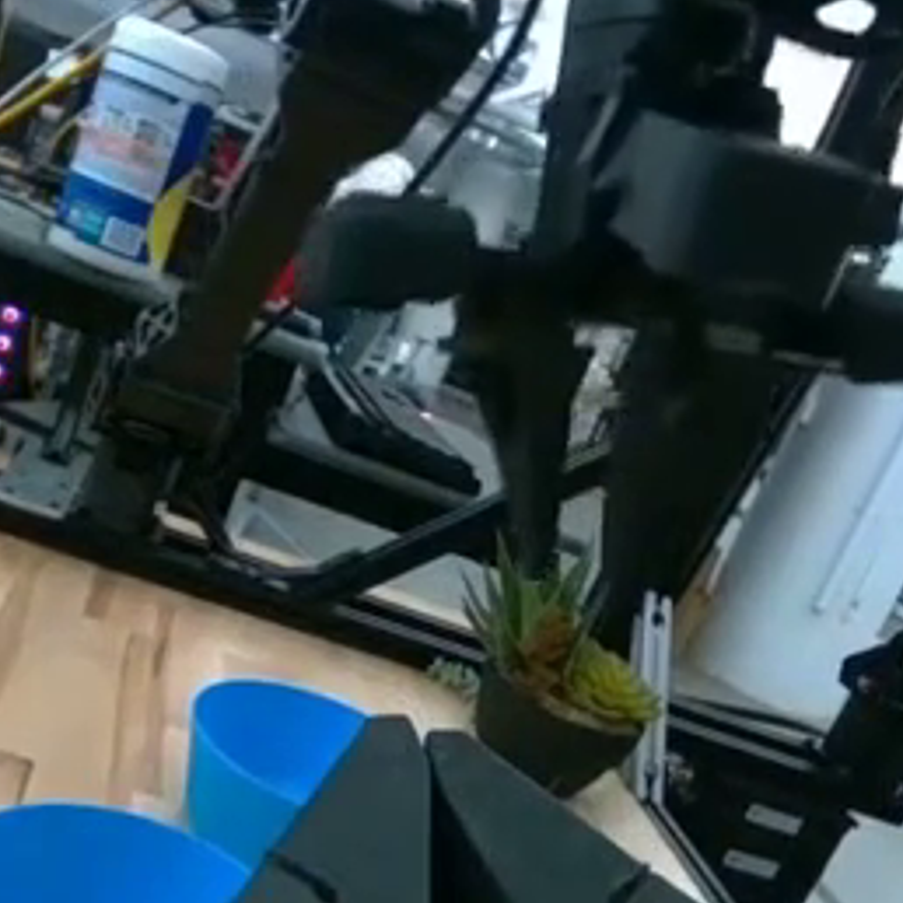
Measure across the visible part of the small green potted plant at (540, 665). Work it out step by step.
Physical span ≈ 17.5 cm
Opposite edges: (493, 573), (596, 775)
Span in pixels = √((596 - 493)² + (775 - 573)²) = 227 px
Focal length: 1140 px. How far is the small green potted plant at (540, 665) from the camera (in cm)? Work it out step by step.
Distance = focal length · physical span / span in pixels = 1140 · 17.5 / 227 = 87.9 cm
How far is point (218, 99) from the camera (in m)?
1.154
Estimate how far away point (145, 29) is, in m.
1.117
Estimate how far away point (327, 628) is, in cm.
105.3
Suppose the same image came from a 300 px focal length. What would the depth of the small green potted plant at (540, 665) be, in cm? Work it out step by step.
Distance = focal length · physical span / span in pixels = 300 · 17.5 / 227 = 23.1 cm
